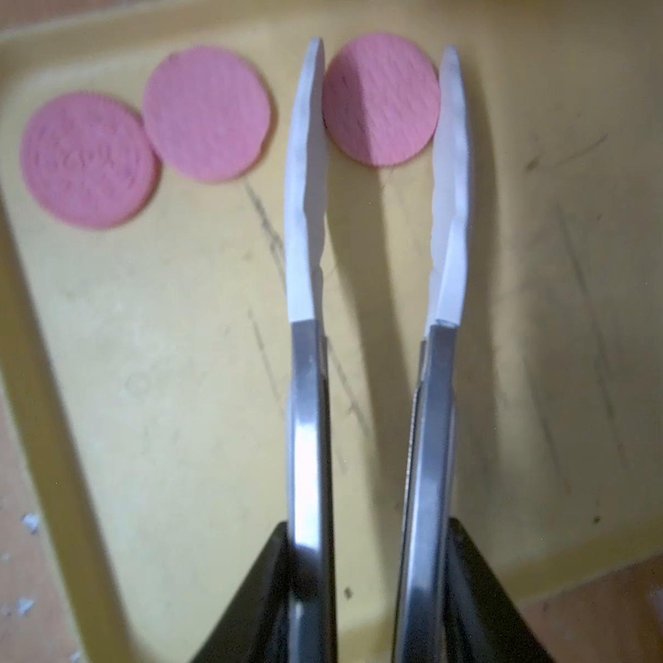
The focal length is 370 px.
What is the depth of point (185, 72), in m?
0.128
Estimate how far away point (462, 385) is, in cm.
14.3
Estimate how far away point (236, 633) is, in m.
0.063
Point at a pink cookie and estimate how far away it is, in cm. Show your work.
Pixel: (206, 104)
Edges: (144, 92), (266, 134)
Size in the image = √((266 - 144)² + (134 - 92)²) = 129 px
True size ≈ 4.3 cm
Distance from the camera = focal length × true size / size in the image = 370 × 4.3 / 129 = 12.3 cm
